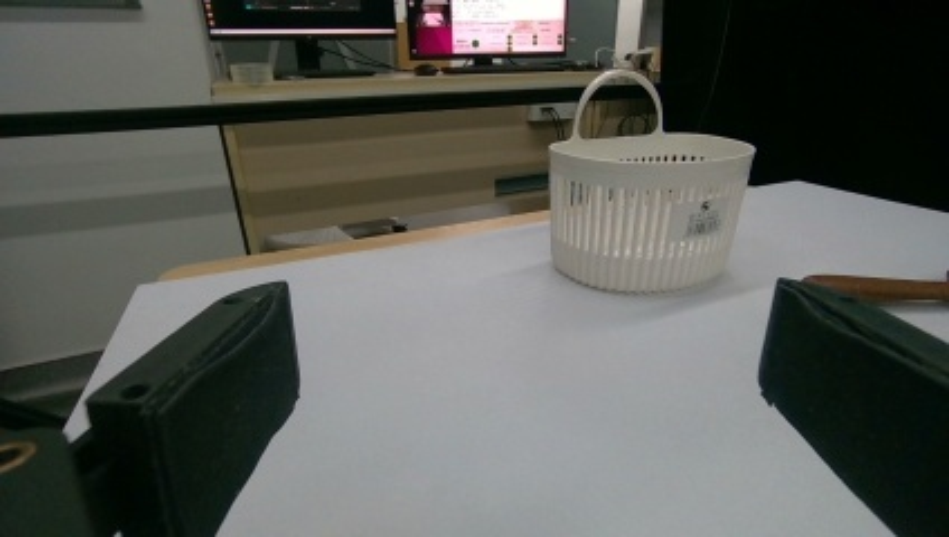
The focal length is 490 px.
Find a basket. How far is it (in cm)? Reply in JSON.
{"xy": [647, 191], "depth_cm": 33.4}
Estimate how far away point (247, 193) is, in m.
1.35
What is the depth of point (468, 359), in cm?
29.5
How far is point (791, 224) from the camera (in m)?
0.51
